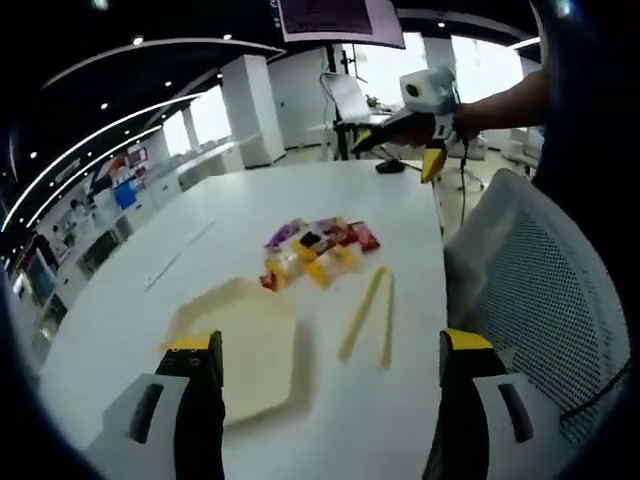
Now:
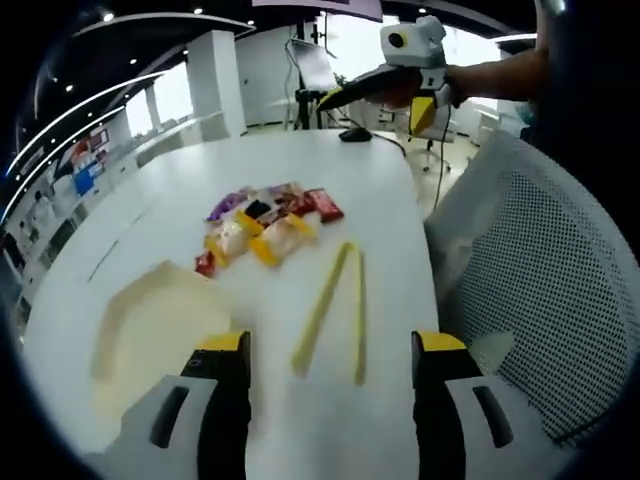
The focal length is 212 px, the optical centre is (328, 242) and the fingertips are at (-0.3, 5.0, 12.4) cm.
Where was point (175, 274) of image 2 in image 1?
[246, 289]
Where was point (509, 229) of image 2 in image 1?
[512, 256]
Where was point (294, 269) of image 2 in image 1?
[342, 288]
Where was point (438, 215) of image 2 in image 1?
[457, 242]
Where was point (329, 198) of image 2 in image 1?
[368, 230]
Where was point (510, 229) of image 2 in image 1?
[513, 256]
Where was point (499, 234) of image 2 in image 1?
[504, 260]
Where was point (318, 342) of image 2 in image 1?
[357, 340]
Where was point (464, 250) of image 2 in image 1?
[476, 272]
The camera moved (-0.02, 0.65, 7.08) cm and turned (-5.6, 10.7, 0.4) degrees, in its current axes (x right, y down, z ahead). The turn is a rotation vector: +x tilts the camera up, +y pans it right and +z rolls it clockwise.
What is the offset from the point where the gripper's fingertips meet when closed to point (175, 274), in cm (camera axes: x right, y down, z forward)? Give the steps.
In image 1: (246, 289)
Lens distortion: too large to triangulate
Depth by eye: about 18.8 cm
Right of the camera: about -17.0 cm
Down from the camera: about 3.5 cm
Offset = (right, down, depth) - fingertips = (-17.0, 3.5, 18.8) - (-0.3, 5.0, 12.4) = (-16.7, -1.5, 6.4) cm
Is that point where the fingertips would close? no
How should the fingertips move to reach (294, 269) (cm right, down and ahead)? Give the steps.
In image 1: (342, 288)
Lens distortion: small
With the camera's turn undone = (342, 288) rotated by (5.6, -10.7, -0.4) degrees = (303, 267)
Disparity in x = 303 - 294 = 9 px, too small to triangulate
Depth by eye: about 22.3 cm
Right of the camera = (x - centre x) * depth / focal length = (294 - 328) * 22.3 / 212 = -3.6 cm
Down from the camera = (y - centre y) * depth / focal length = (269 - 242) * 22.3 / 212 = 2.8 cm
Offset = (right, down, depth) - fingertips = (-3.6, 2.8, 22.3) - (-0.3, 5.0, 12.4) = (-3.3, -2.2, 9.9) cm
Is that point where the fingertips would close? no
